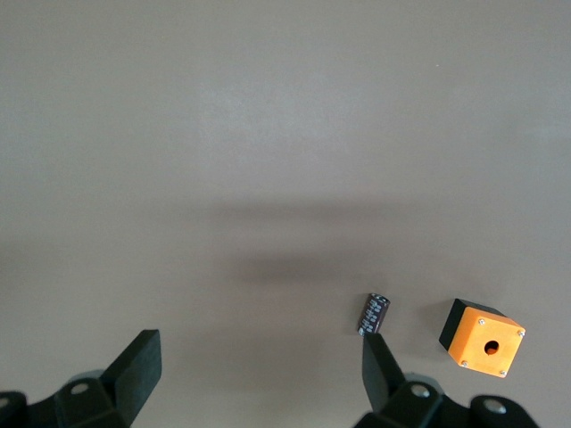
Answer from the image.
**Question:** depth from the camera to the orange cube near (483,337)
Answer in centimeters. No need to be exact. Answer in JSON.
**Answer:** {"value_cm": 47}

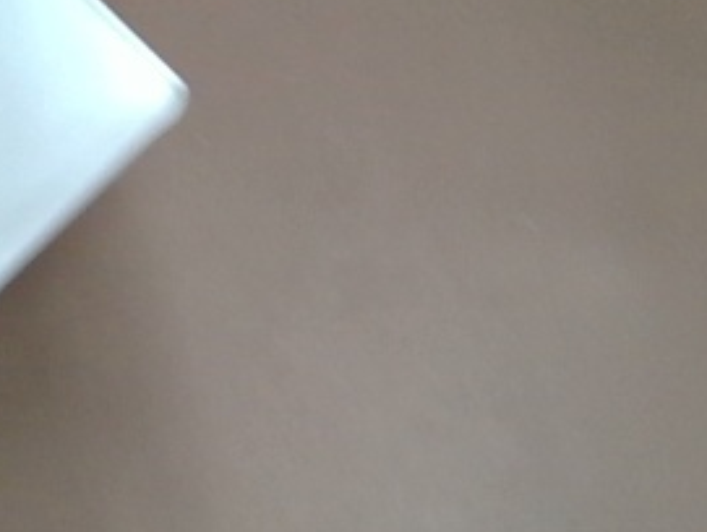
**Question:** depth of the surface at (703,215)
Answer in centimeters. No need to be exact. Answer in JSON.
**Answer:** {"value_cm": 53}

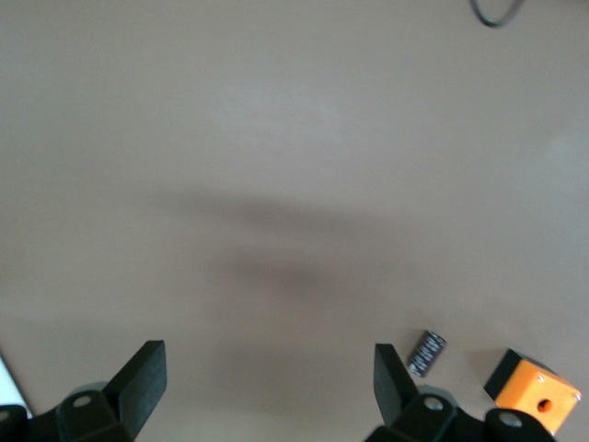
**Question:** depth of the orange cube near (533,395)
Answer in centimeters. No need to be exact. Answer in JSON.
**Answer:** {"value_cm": 48}

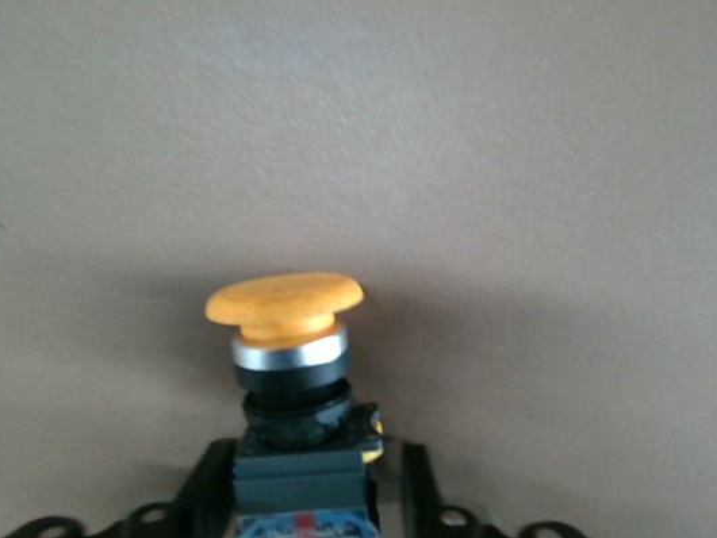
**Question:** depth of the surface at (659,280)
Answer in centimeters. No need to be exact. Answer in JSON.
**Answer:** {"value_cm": 15}

